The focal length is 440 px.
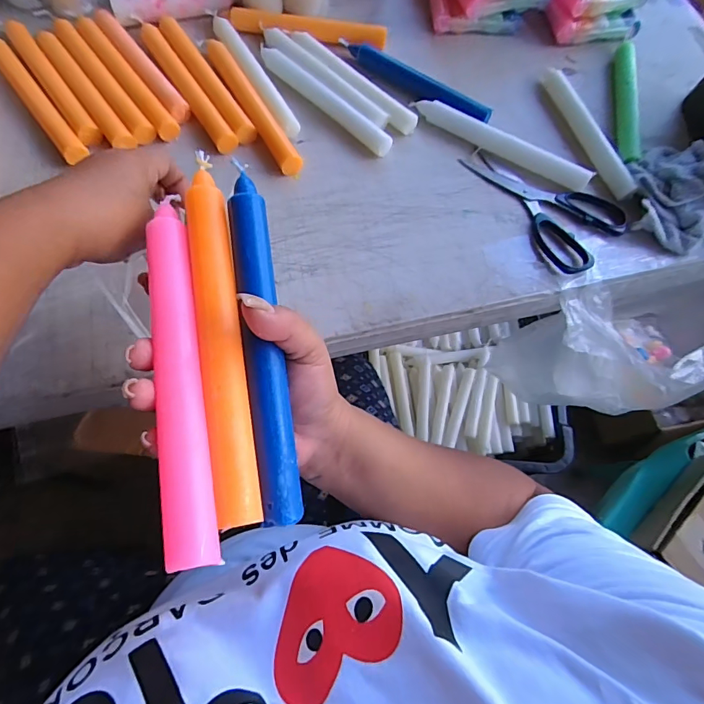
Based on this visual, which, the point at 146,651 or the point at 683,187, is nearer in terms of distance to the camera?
the point at 146,651

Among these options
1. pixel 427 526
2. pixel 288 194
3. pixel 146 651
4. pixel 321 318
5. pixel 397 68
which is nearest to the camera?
pixel 146 651

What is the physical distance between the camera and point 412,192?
0.461m

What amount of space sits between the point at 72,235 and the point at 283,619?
0.770 ft

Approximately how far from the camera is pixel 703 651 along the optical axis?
0.532ft

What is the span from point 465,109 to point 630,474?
61.2cm

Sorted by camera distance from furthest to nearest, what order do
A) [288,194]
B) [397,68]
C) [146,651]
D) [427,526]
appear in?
[397,68]
[288,194]
[427,526]
[146,651]

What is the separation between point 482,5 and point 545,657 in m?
0.654

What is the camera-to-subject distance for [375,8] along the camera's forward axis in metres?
0.580

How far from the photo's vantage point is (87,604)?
45.7 cm

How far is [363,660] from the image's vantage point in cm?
19.6

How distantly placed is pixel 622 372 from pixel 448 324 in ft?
0.742

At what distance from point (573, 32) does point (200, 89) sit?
46.8 centimetres

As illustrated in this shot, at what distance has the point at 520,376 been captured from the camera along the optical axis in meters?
0.604

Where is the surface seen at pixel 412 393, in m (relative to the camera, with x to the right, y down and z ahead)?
(0.126, 0.087, 0.905)

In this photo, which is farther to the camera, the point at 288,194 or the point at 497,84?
the point at 497,84

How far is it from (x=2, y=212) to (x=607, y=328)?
1.676 feet

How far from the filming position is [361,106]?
488 millimetres

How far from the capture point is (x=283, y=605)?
0.768 ft

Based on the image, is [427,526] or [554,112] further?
[554,112]

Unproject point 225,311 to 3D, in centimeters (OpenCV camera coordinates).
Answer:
(-7.0, -2.2, 24.0)

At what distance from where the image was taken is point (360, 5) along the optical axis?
0.580 m

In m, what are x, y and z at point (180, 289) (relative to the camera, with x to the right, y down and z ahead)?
(-0.094, -0.035, 0.241)
